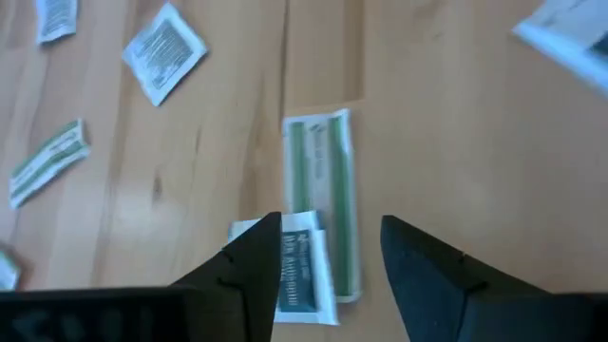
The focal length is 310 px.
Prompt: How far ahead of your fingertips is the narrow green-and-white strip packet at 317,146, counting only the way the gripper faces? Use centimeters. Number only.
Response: 5.3

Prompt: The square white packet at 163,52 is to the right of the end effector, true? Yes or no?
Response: no

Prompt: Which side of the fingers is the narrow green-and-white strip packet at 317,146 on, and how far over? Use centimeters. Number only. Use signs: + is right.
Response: -0.5

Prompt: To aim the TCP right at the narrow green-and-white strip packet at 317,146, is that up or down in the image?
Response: up

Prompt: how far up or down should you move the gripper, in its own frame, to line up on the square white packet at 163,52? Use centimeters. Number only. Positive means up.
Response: +6.2

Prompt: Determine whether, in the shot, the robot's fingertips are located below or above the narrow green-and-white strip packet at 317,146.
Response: below

